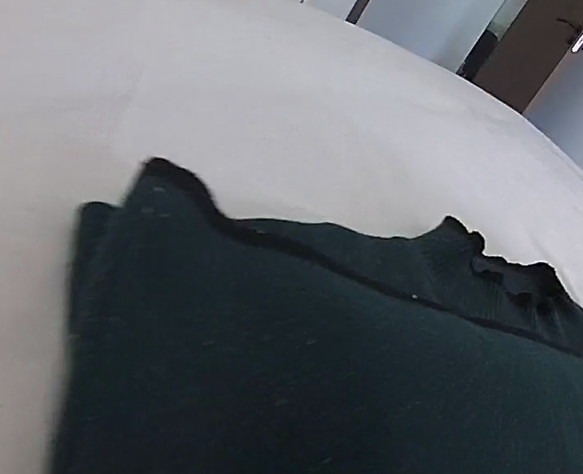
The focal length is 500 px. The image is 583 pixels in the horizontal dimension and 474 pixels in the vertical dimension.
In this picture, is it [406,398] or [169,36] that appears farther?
[169,36]

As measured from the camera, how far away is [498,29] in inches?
130.41

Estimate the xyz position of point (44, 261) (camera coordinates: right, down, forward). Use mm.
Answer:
(-86, 4, 160)

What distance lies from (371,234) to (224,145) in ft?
0.32

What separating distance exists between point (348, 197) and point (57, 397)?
20.7 centimetres

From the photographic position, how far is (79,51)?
341mm

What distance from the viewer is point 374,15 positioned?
269.5 cm

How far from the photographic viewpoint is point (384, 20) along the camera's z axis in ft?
9.02

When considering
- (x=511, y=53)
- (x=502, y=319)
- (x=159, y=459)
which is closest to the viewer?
(x=159, y=459)

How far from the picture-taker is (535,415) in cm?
16.5

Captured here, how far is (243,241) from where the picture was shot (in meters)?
0.18

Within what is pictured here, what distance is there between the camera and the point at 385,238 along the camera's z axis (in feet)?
0.81

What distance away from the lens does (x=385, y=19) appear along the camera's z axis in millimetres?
2758

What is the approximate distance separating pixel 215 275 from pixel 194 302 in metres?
0.01

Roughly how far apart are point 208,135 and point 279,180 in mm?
54

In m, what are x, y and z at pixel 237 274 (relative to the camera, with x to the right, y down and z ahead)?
(-0.017, 0.012, 0.160)

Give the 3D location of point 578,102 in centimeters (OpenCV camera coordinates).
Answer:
(117.3, -64.5, 182.2)

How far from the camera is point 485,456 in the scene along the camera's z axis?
13.9 cm

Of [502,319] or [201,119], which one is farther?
[201,119]

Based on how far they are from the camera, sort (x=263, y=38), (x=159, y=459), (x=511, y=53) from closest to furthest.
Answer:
(x=159, y=459)
(x=263, y=38)
(x=511, y=53)

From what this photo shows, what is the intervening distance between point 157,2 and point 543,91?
192.1 centimetres

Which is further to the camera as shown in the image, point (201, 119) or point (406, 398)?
point (201, 119)

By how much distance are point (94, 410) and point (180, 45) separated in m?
0.39
